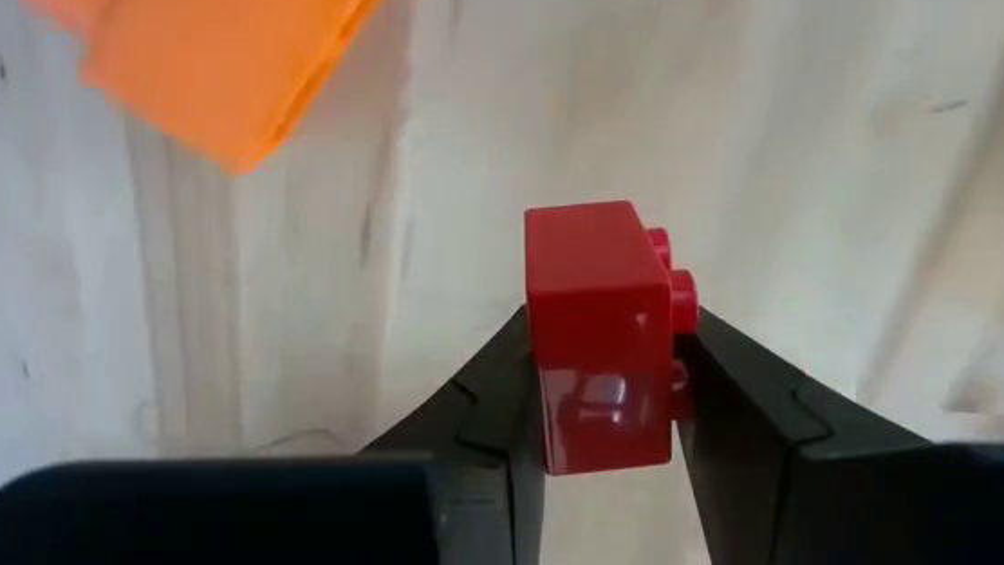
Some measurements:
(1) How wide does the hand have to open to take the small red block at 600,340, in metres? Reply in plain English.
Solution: 0.020 m, roughly.
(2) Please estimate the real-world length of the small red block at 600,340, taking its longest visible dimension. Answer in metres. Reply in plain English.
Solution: Best guess, 0.044 m.
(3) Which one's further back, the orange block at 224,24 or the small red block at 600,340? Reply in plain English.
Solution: That's the orange block.
